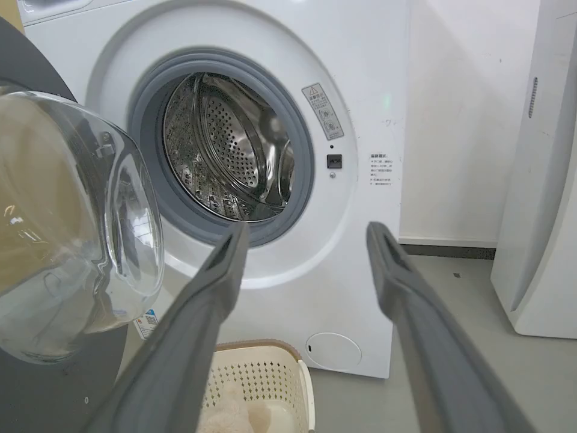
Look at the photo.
- How far is the spot at pixel x=299, y=49 from where the picture was taken? Use a full sentence.
- The camera is separated from the spot at pixel x=299, y=49 by 38.7 cm.
- Please report the distance between the lens and the spot at pixel x=543, y=324. Use a full sentence.
- The spot at pixel x=543, y=324 appears at a camera distance of 63.1 cm.
- What distance is there between the spot at pixel x=543, y=324 and the spot at pixel x=467, y=236? Use a full sentence.
- The segment joining the spot at pixel x=543, y=324 and the spot at pixel x=467, y=236 has a length of 34.2 cm.
- The spot at pixel x=564, y=47 or the spot at pixel x=511, y=153, farther from camera? Use a full sentence.
- Given the spot at pixel x=564, y=47 and the spot at pixel x=511, y=153, the farther one from the lens is the spot at pixel x=511, y=153.
- Assess if the spot at pixel x=413, y=65 is at a larger distance from the camera than the spot at pixel x=467, y=236. Yes or no?
- No
- How much distance separates the camera from the spot at pixel x=160, y=46? Use a full sentence.
- Measured from the camera, the spot at pixel x=160, y=46 is 44.6 cm away.
- How distant is the spot at pixel x=564, y=47 from the spot at pixel x=511, y=153? Reply in plain English.
- Straight-line distance, the spot at pixel x=511, y=153 to the spot at pixel x=564, y=47: 37.4 cm.
- how far away is the spot at pixel x=299, y=49 from the spot at pixel x=413, y=65
Use a full sentence.
- The 3D distance between the spot at pixel x=413, y=65 and the spot at pixel x=299, y=49 comes to 52.7 cm.
